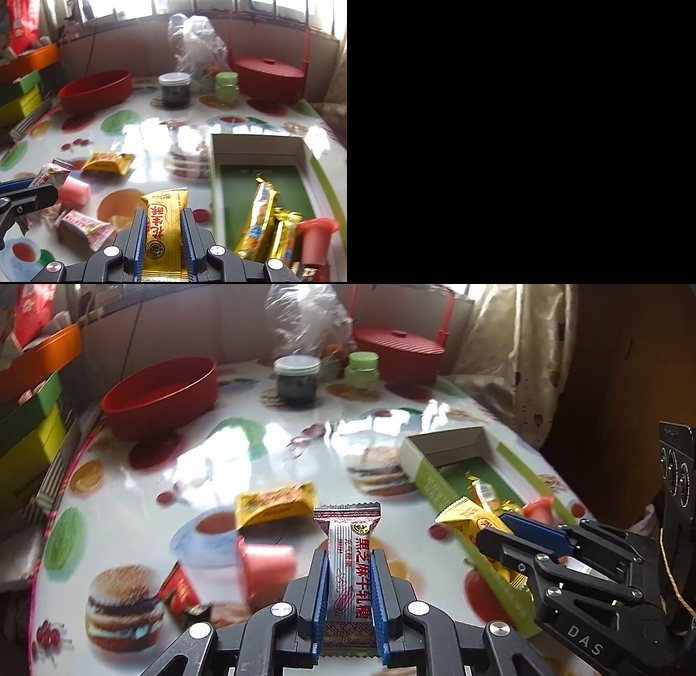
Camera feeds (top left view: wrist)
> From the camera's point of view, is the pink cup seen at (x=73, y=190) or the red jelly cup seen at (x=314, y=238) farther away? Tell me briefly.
The pink cup sits farther back.
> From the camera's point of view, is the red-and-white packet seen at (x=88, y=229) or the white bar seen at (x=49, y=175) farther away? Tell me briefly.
The red-and-white packet sits farther back.
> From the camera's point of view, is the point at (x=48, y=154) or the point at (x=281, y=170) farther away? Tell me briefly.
The point at (x=48, y=154) sits farther back.
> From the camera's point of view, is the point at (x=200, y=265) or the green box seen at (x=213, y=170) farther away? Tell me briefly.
The green box seen at (x=213, y=170) sits farther back.
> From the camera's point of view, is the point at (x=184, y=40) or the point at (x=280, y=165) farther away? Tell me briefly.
The point at (x=184, y=40) sits farther back.
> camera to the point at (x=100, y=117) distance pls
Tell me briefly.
Roughly 41.6 centimeters.
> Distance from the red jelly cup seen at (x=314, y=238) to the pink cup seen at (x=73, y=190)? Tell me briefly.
I get 27.3 centimeters.
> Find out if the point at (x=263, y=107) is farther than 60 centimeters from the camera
No.
